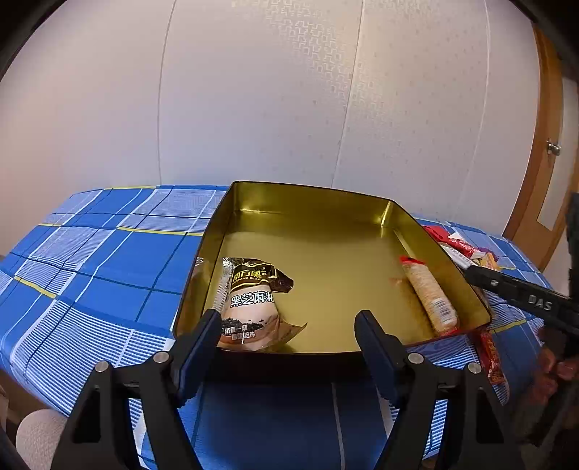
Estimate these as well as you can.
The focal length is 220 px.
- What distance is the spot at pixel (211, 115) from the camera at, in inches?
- 14.5 inches
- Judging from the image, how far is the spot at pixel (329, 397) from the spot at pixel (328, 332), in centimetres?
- 6.4 centimetres
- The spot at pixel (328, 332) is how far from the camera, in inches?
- 7.5 inches
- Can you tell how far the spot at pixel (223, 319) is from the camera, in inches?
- 6.3 inches
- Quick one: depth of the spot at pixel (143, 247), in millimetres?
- 251 millimetres
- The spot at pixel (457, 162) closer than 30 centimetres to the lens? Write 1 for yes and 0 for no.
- 0
